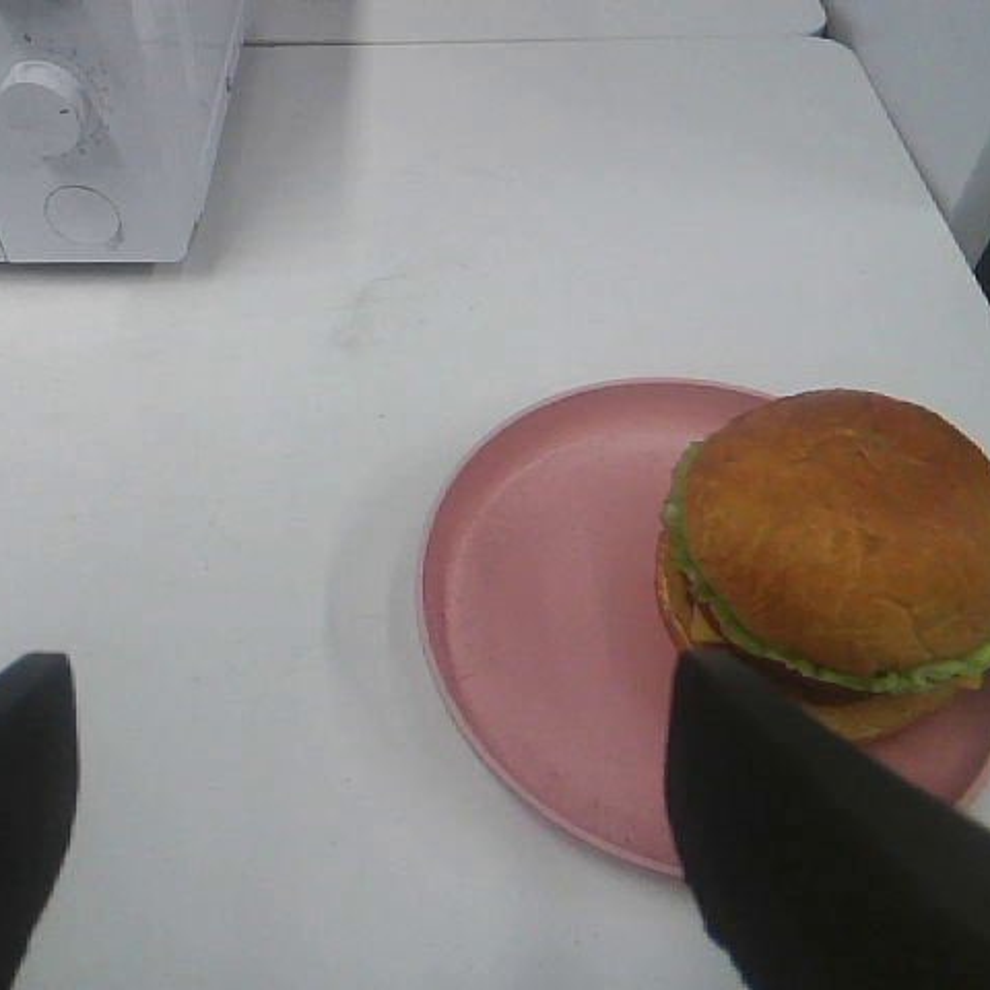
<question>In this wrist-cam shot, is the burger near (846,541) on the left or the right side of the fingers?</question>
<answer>Right</answer>
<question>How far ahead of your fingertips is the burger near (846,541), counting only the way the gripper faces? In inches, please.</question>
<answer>6.5 inches</answer>
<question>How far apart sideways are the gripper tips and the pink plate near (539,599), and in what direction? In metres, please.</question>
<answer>0.069 metres right</answer>
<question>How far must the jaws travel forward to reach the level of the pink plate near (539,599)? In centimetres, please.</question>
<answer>24.8 centimetres</answer>
